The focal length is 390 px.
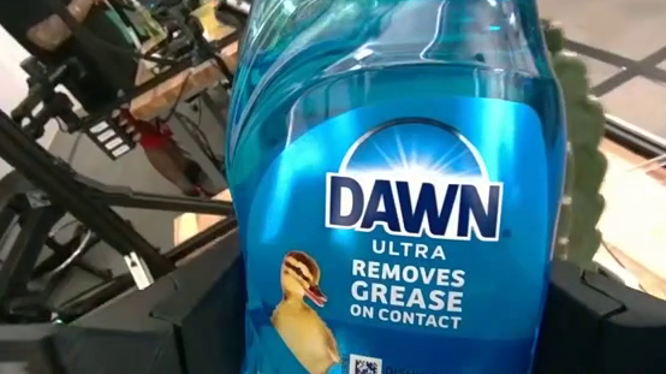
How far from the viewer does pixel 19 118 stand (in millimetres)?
1340

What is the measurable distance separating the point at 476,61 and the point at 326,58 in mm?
26

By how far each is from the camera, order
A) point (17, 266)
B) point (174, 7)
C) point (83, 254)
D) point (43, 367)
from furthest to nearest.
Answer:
point (83, 254) → point (174, 7) → point (17, 266) → point (43, 367)

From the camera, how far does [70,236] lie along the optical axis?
2.496 m

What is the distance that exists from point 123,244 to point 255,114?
0.655 meters

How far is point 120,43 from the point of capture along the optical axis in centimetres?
168.8

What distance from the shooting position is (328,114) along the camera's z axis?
0.069 meters

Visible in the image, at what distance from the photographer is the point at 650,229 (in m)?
0.460

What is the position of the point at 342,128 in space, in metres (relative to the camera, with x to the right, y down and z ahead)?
(0.002, -0.010, 0.069)

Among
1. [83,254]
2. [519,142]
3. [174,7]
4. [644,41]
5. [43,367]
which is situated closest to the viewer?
[43,367]

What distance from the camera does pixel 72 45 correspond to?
1608 mm

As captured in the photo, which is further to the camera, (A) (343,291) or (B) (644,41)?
(B) (644,41)

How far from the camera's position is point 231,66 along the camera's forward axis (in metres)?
1.541

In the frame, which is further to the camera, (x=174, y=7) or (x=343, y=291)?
(x=174, y=7)

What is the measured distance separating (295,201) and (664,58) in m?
2.349

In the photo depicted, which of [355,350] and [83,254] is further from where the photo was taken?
[83,254]

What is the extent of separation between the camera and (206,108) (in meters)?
2.665

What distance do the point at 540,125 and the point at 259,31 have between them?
59mm

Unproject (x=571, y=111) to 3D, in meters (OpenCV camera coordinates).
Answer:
(0.118, -0.037, 0.190)

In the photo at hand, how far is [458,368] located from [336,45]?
0.062 meters

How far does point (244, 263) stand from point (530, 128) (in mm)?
61

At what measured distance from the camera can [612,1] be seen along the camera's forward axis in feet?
7.242

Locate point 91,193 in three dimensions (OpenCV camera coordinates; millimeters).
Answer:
(-354, 9, 572)
